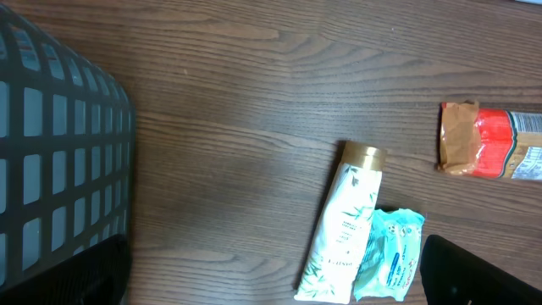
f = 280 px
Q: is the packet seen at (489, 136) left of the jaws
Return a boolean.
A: False
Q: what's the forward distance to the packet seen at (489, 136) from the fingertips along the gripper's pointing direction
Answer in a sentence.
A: Ignoring sideways offset, the packet seen at (489, 136) is ahead of the fingertips along the gripper's pointing direction by 23.5 cm.
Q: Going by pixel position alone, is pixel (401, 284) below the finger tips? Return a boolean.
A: True.
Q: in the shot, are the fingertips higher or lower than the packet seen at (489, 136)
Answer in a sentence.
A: The fingertips are lower in the shot.
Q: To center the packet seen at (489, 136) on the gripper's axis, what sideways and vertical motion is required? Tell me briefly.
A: You'd move 26.4 cm to the right and 5.5 cm down.
